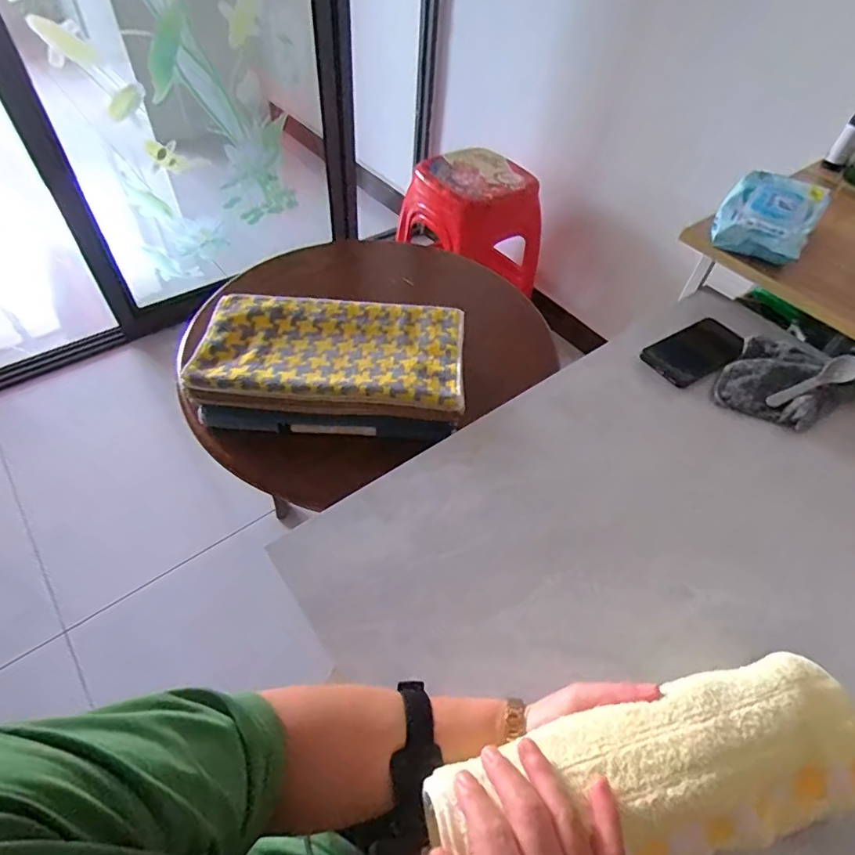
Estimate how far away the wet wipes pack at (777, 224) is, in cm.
70.3
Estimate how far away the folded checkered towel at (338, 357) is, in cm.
64.0
